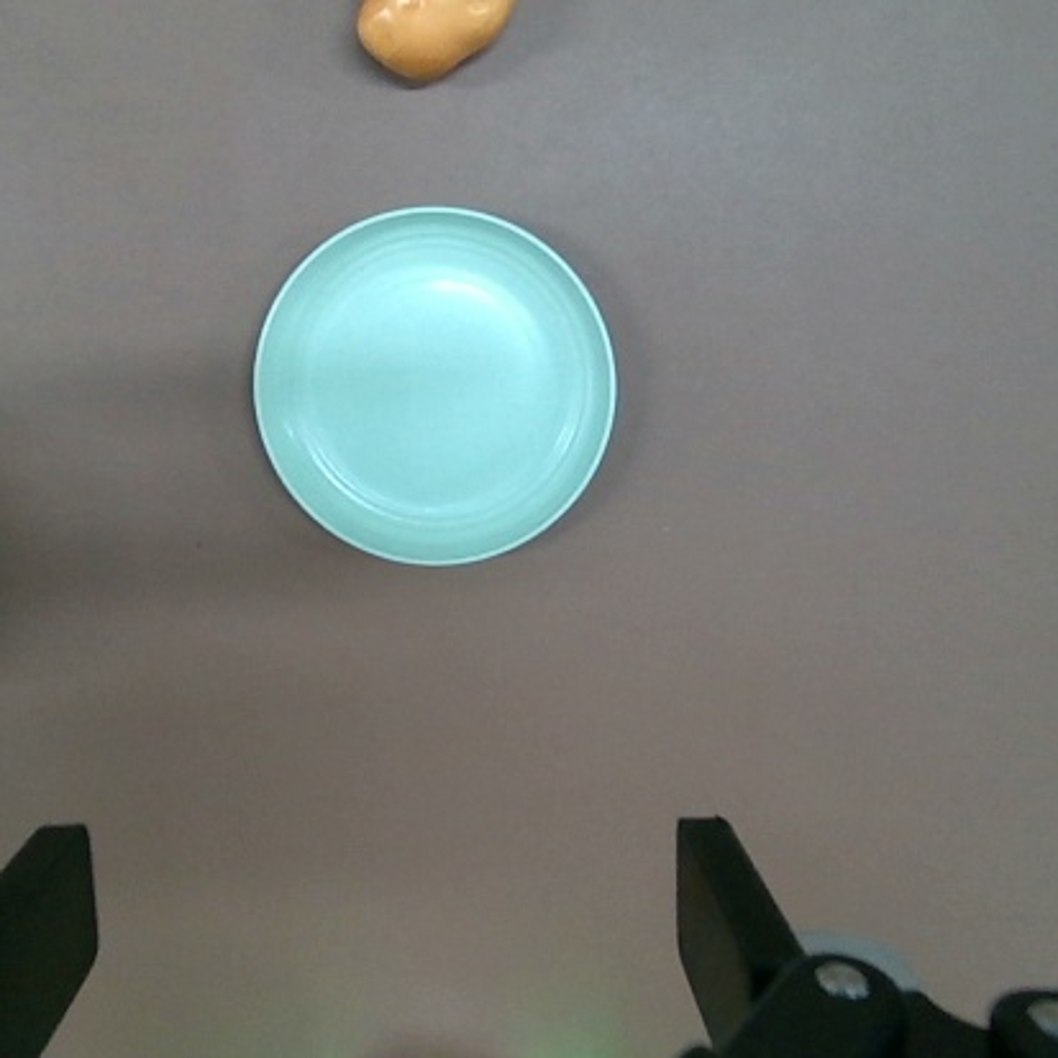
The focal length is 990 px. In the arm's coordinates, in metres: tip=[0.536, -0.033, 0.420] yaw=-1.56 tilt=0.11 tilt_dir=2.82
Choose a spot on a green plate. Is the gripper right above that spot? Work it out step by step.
Green plate: at (431, 385)
Spot straight below the gripper: (469, 393)
Offset right in the picture ≈ -0.021 m
Offset up in the picture ≈ 0.005 m
Picture right, in the arm's axes = (cos(yaw), sin(yaw)) = (cos(-1.56), sin(-1.56)) = (0.011, -1.000)
Picture up, in the arm's axes = (-sin(yaw), cos(yaw)) = (1.000, 0.011)
Move = offset right * picture right + offset up * picture up = -0.021 * (0.011, -1.000) + 0.005 * (1.000, 0.011) = (0.005, 0.021) m
Goal = tip + move = (0.536, -0.033) + (0.005, 0.021) = (0.541, -0.012) m
Distance to move = sqrt(0.005^2 + 0.021^2) = 0.022 m
Lined up (within 0.02 m)? 0.022 >= 0.02, so no
